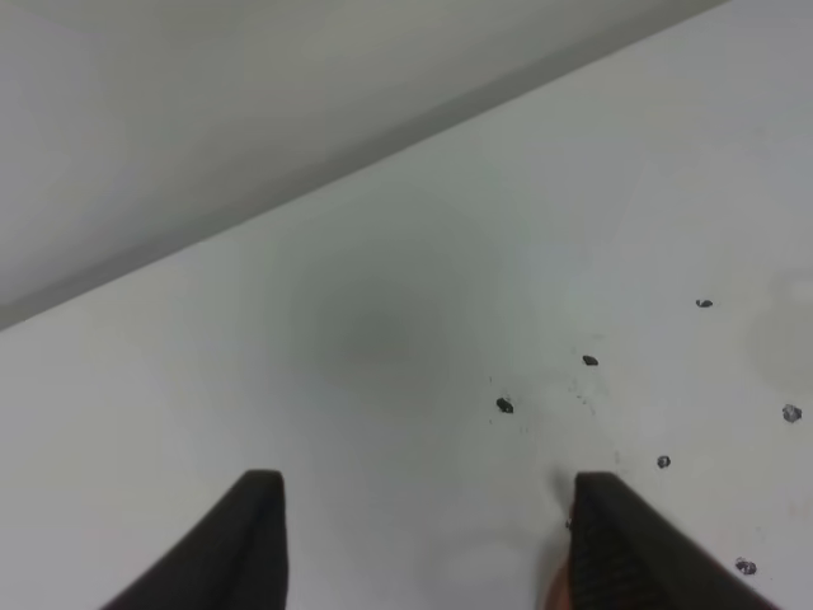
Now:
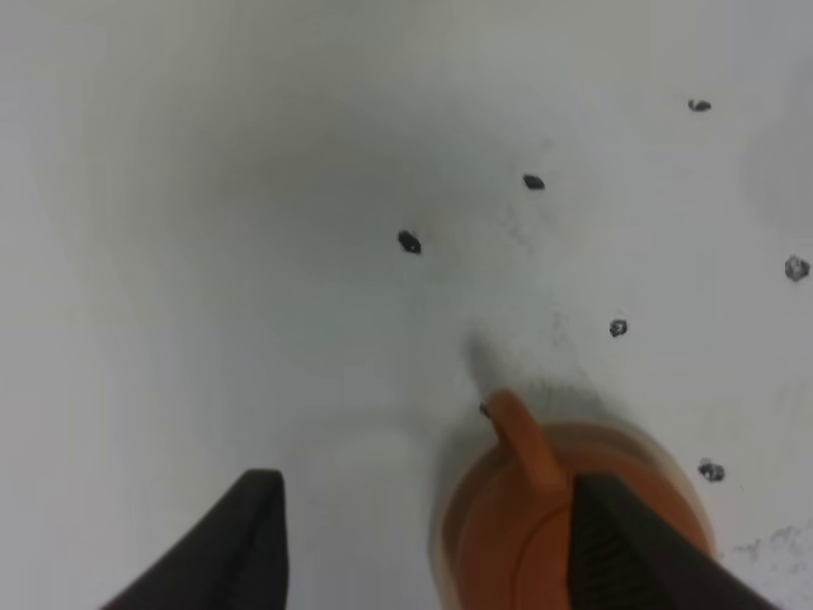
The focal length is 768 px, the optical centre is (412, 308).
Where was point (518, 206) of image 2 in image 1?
[580, 377]
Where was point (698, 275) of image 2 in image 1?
[718, 421]
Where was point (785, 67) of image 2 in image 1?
[764, 274]
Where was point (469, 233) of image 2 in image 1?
[546, 398]
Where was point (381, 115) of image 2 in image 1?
[479, 322]
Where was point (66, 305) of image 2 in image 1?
[271, 461]
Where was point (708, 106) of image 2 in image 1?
[710, 303]
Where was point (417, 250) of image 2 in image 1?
[510, 411]
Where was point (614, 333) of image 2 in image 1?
[661, 466]
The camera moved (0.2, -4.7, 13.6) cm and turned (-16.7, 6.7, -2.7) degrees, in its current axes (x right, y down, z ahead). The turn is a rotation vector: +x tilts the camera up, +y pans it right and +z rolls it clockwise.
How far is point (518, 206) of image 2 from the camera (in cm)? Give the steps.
In image 1: (580, 377)
Lens distortion: small
Without the rotation = (580, 377) rotated by (16.7, -6.7, 2.7) degrees = (491, 157)
Parallax in y = 157 - 206 = -49 px
Pixels from centre = 157 - 308 = -151 px
Depth = (focal length · move down - pixels from centre · move ahead) / parallax = (768 · (-4.7) - (-151) · 13.6) / (-49) = (-3609.6 - (-2053.6)) / (-49) = -1556 / (-49) = 31.8 cm
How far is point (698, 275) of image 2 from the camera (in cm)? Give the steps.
In image 1: (718, 421)
Lens distortion: small
Without the rotation = (718, 421) rotated by (16.7, -6.7, 2.7) degrees = (617, 207)
Parallax in x = 617 - 698 = -81 px
Pixels from centre = 617 - 412 = 205 px
Depth = (focal length · move right - pixels from centre · move ahead) / parallax = (768 · 0.2 - 205 · 13.6) / (-81) = (153.6 - 2788) / (-81) = -2634.4 / (-81) = 32.5 cm
